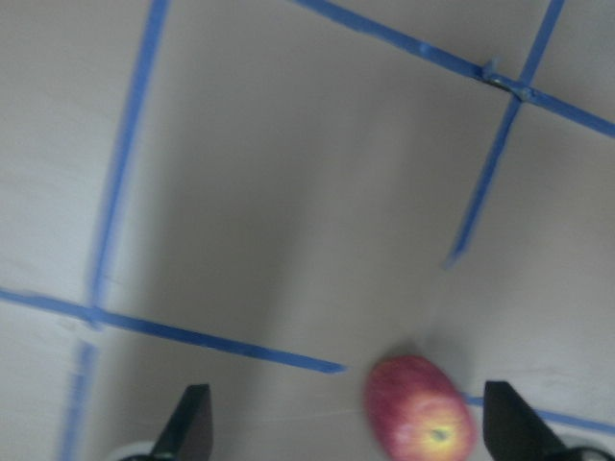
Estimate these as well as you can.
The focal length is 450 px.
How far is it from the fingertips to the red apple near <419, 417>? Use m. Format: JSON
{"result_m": 0.159}
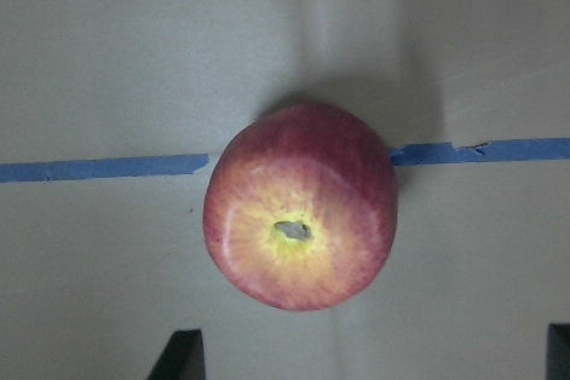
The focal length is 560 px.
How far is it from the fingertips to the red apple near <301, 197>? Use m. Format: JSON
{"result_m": 0.049}
